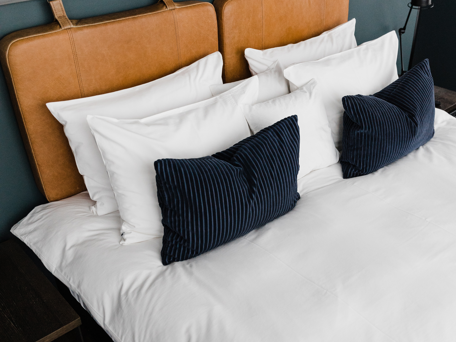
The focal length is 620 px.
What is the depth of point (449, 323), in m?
1.64
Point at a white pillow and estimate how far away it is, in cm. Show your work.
Position in the image: (128, 108)
Edges: (75, 157), (220, 53)
Apparent span = √((220 − 75)² + (157 − 53)²) = 178 px
Physical span ≈ 59.2 cm
Depth = focal length × physical span ÷ apparent span = 620 × 59.2 ÷ 178 = 206.2 cm
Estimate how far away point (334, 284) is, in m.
1.76
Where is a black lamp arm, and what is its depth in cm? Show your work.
Position in the image: (400, 38)
Edges: (400, 75), (409, 7)
Apparent span = √((409 − 400)² + (75 − 7)²) = 69 px
Physical span ≈ 34.2 cm
Depth = focal length × physical span ÷ apparent span = 620 × 34.2 ÷ 69 = 307.3 cm
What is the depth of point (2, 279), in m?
1.94
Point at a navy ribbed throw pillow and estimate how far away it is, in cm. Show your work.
Position in the image: (228, 191)
Edges: (163, 231), (298, 145)
Apparent span = √((298 − 163)² + (231 − 145)²) = 160 px
Physical span ≈ 48.0 cm
Depth = focal length × physical span ÷ apparent span = 620 × 48.0 ÷ 160 = 186.0 cm
